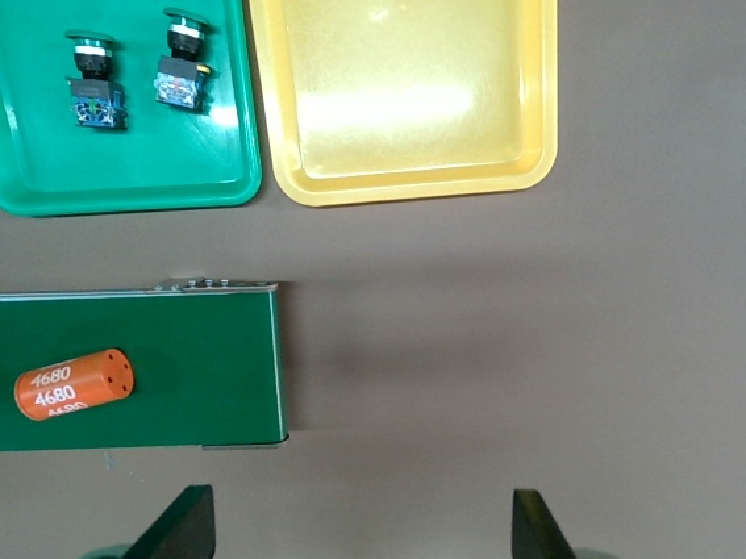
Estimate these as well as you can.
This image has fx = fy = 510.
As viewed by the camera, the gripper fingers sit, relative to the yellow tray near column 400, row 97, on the left.
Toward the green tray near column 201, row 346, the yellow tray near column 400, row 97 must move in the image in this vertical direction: down.
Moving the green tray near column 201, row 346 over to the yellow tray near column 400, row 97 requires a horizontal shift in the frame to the right.
